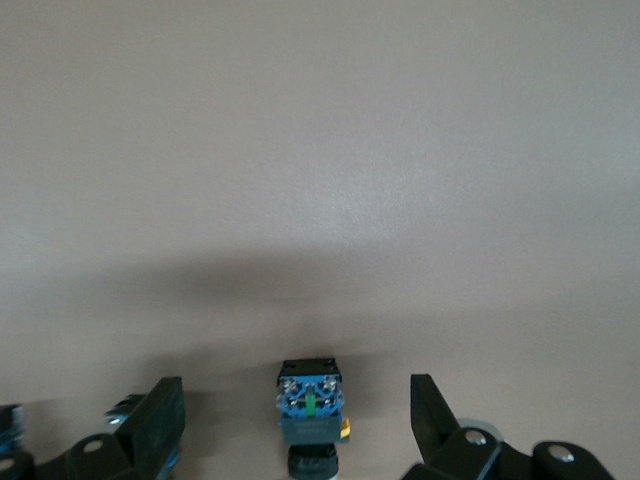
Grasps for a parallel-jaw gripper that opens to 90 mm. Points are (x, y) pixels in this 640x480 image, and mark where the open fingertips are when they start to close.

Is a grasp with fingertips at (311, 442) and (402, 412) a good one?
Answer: No

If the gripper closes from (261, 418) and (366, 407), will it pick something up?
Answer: Yes

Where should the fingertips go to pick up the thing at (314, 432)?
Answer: [[260, 403], [360, 390]]

